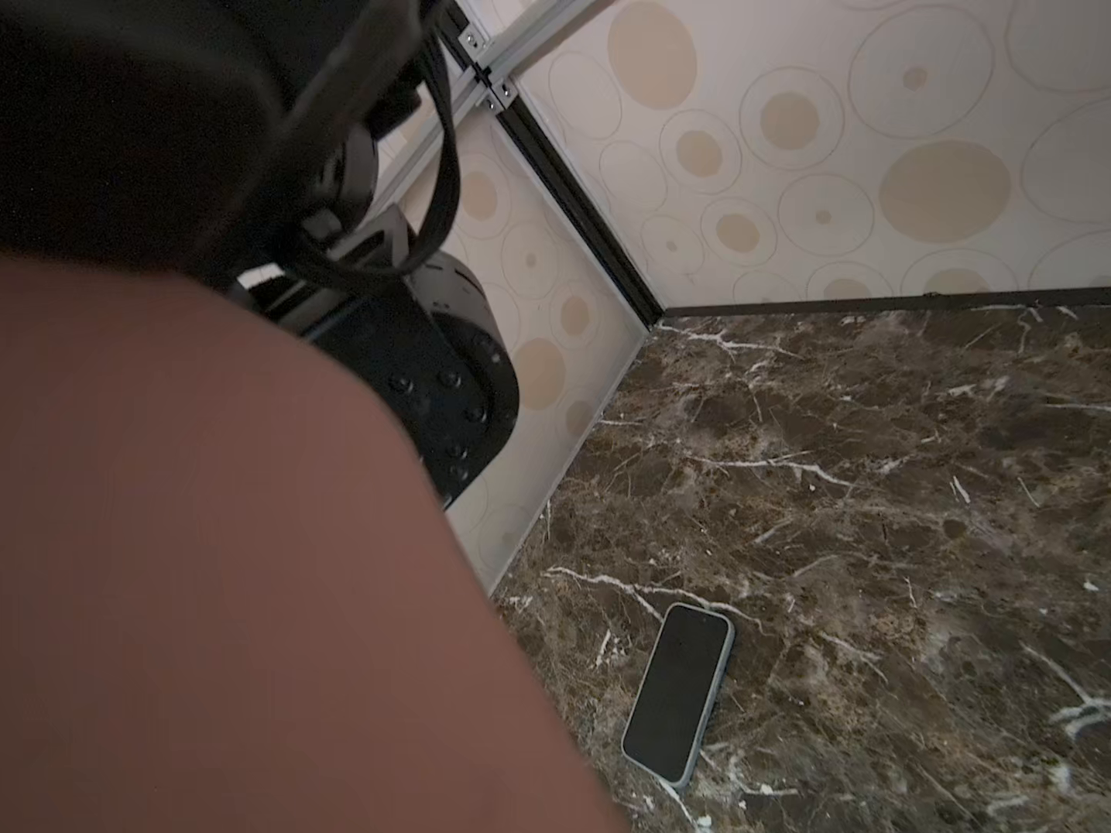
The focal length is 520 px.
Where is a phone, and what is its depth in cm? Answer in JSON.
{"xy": [690, 653], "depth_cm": 50.9}
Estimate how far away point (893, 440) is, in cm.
50.0
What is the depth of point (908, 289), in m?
0.59
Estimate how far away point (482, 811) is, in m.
0.04
